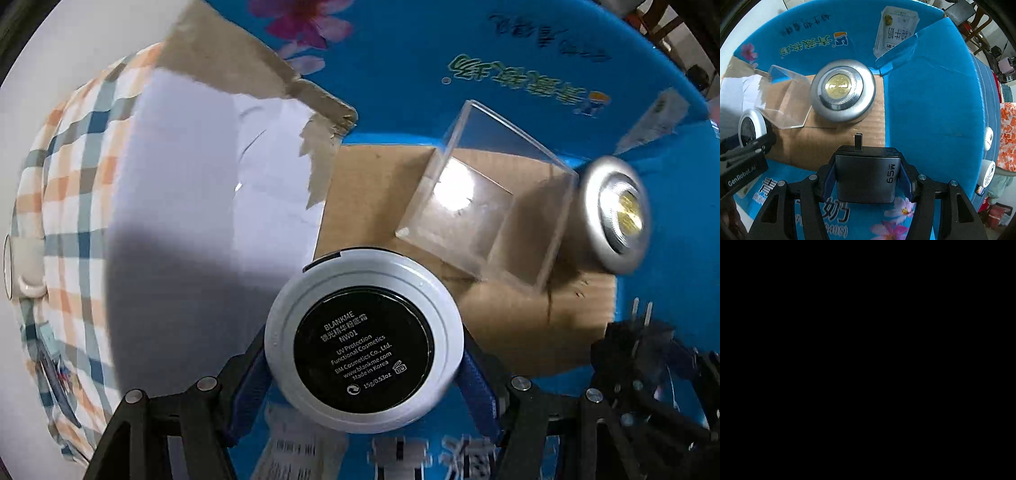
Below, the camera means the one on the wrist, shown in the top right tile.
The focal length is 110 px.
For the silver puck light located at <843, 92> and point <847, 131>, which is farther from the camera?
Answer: Point <847, 131>.
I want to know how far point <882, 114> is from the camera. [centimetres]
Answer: Approx. 15.1 centimetres.
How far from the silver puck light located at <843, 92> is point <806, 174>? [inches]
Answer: Approx. 5.2 inches.
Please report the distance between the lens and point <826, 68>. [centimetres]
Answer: Approx. 9.9 centimetres.
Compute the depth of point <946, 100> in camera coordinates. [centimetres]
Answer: Approx. 7.8 centimetres.
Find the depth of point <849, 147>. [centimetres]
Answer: Approx. 10.8 centimetres.
